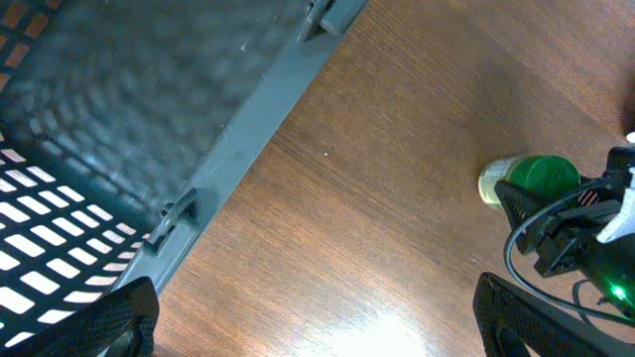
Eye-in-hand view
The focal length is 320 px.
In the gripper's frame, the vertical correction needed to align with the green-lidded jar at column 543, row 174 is 7.2 cm down.
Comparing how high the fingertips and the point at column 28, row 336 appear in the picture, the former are higher.
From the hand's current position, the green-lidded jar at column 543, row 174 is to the right.
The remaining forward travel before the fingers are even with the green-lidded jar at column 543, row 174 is 23.6 cm.
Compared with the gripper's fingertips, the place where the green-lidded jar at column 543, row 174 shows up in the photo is higher.
